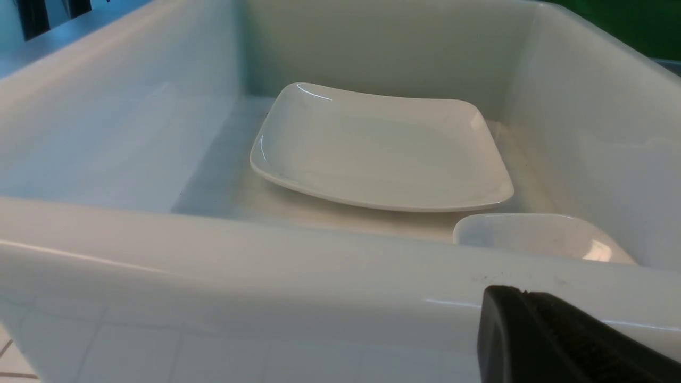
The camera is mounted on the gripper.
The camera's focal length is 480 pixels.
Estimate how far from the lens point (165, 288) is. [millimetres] About 121 millimetres from the camera.
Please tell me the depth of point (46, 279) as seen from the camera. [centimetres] Estimated at 12.6 centimetres.
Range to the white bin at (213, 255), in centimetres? Roughly 12.3 centimetres from the viewpoint.
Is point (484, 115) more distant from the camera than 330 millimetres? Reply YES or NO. YES
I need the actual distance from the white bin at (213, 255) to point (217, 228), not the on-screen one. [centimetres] It comes to 1.0 centimetres.
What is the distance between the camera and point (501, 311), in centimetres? Estimated at 9.8 centimetres.
